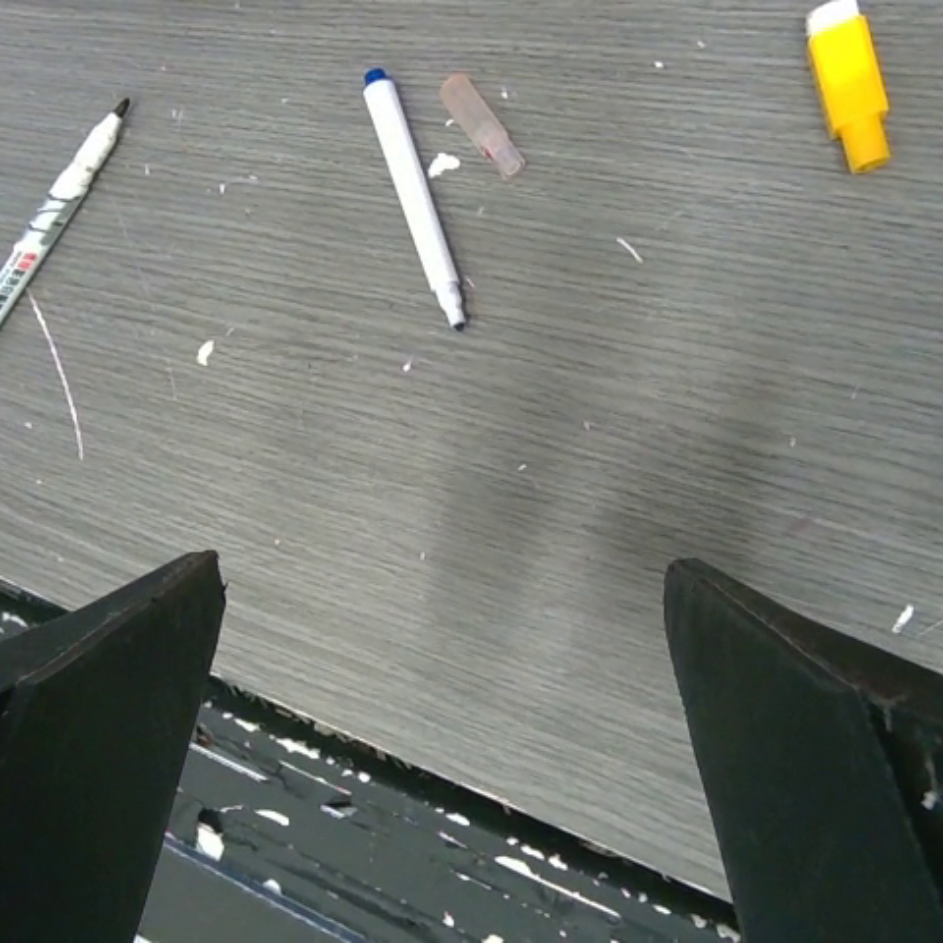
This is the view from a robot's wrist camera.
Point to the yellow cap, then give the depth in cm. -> (x=849, y=83), 18.7 cm
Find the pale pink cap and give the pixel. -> (x=484, y=124)
